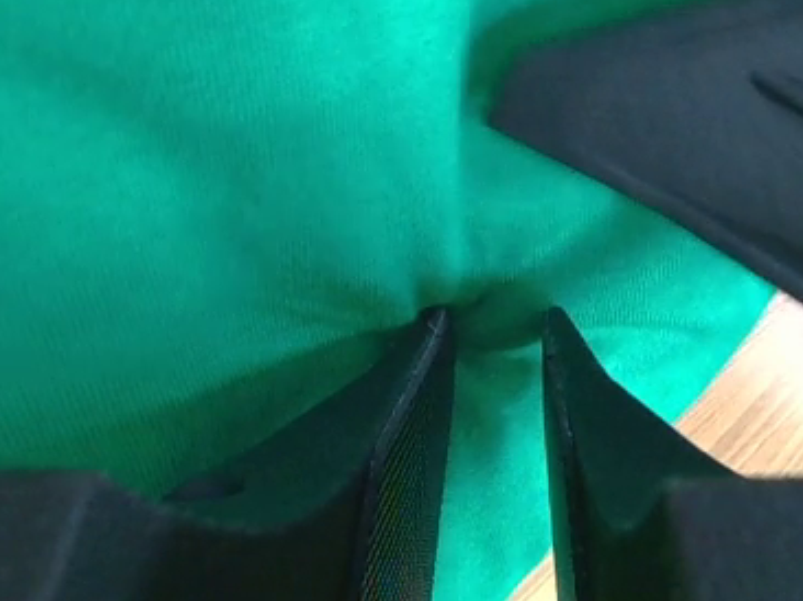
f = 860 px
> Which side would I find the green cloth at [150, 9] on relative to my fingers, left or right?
left
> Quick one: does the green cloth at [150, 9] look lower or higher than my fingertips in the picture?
higher
